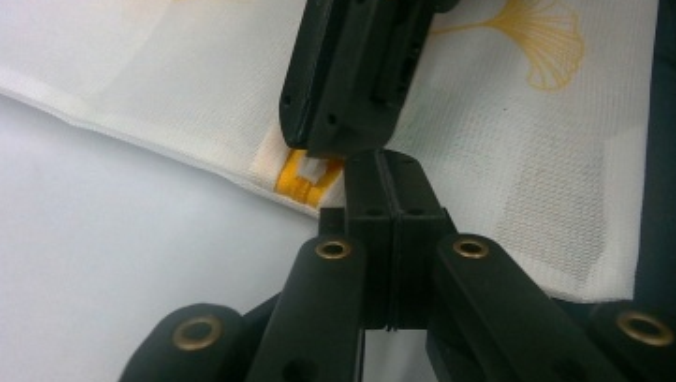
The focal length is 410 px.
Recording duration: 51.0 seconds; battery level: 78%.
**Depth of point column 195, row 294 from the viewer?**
Roughly 10.7cm from the viewpoint.

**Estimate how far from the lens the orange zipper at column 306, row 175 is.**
That's 11.8cm.

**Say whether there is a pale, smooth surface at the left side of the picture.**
Yes, there is a pale, smooth surface at the left.

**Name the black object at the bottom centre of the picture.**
A robot gripper

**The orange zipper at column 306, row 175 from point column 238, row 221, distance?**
About 2.3cm, straight-line.

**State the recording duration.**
The recording duration is 51.0 seconds.

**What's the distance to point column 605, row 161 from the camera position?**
Depth: 11.3cm.

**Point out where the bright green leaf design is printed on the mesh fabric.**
The leaf design is yellow, at the top right.

